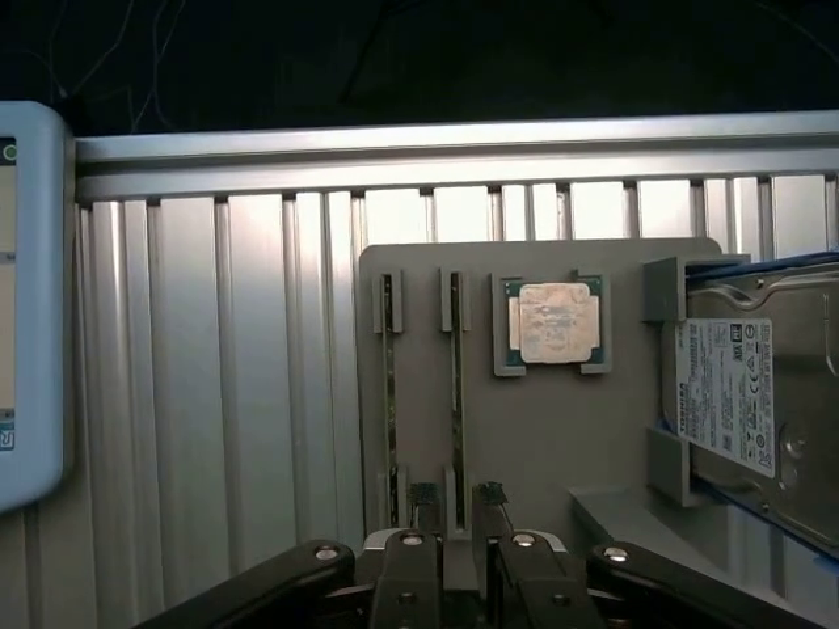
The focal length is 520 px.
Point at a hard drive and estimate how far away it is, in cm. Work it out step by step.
Pixel: (760, 393)
Edges: (750, 265), (750, 509)
Size in pixels = 509 - 265 = 244 px
Real size ≈ 10.3 cm
Depth = focal length · real size / size in pixels = 520 · 10.3 / 244 = 22.0 cm
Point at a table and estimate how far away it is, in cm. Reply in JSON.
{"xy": [236, 393], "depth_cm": 29.9}
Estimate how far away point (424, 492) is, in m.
0.137
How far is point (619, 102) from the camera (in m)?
1.113
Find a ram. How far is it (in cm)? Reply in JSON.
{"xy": [455, 380], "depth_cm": 28.0}
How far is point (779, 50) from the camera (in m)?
1.152
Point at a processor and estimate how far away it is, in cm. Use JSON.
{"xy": [560, 321], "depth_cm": 27.9}
